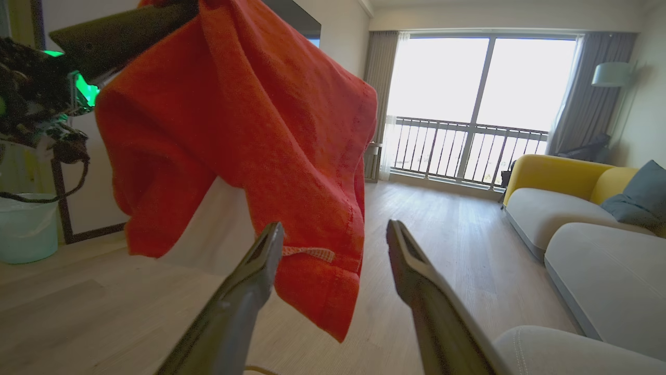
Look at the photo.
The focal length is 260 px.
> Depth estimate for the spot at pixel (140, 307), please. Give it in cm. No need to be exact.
84
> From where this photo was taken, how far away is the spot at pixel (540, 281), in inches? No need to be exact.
51
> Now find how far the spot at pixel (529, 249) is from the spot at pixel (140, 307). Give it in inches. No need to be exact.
80
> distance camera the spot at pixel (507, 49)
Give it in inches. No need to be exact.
112
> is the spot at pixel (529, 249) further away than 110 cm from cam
yes
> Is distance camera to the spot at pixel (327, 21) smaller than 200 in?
yes
